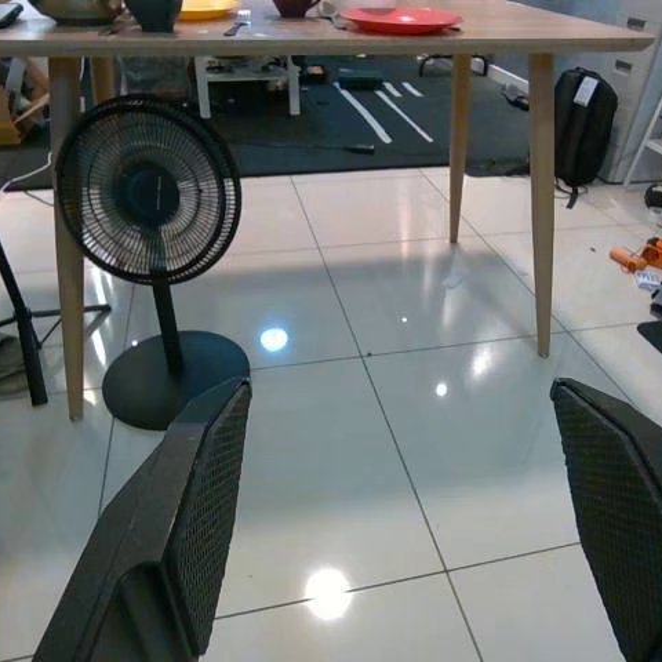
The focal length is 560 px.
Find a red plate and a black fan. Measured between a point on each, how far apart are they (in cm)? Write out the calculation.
Red plate: pixel (406, 24), depth ≈ 86.4 cm
Black fan: pixel (145, 175), depth ≈ 91.9 cm
Gap across the image ≈ 47.7 cm
Depth gap = 91.9 − 86.4 = 5.5 cm
Distance = √(gap across the image² + depth gap²) = √(47.7² + 5.5²) = 48.0 cm
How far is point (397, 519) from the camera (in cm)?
94.1
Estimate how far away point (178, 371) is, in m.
1.176
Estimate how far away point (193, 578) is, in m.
0.076
